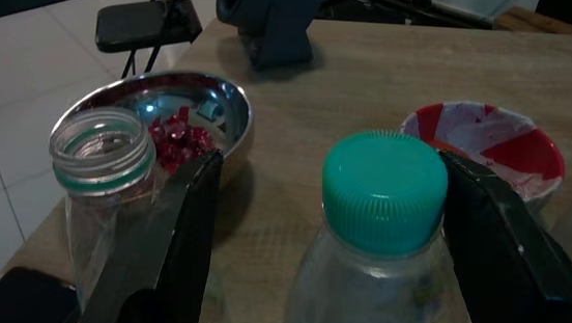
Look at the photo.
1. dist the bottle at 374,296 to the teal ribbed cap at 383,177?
approximately 1.1 in
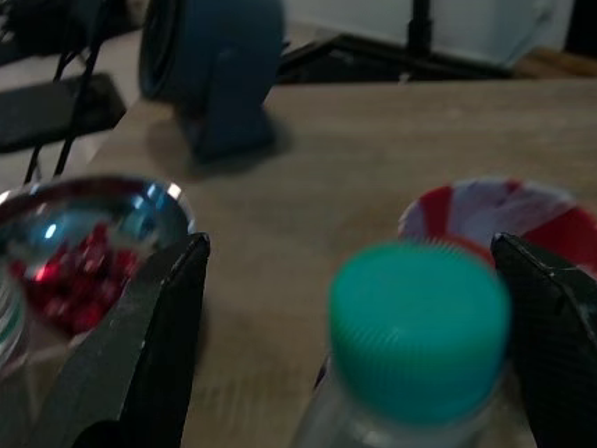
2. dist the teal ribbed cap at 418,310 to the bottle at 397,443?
approximately 0.8 in
